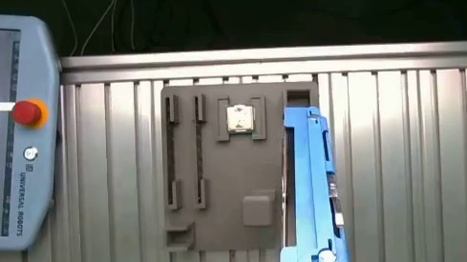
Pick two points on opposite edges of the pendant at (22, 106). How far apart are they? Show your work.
Real span ≈ 29.4 cm
Edge pixels: (22, 16), (22, 251)
Span in pixels = 251 − 16 = 235 px
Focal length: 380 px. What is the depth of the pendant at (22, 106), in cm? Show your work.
Distance = focal length × real span ÷ span in pixels = 380 × 29.4 ÷ 235 = 47.5 cm
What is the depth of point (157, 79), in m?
0.508
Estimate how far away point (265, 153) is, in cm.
49.8
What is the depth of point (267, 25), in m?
1.340
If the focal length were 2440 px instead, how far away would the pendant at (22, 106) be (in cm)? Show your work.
Distance = focal length × real span ÷ span in pixels = 2440 × 29.4 ÷ 235 = 305.3 cm
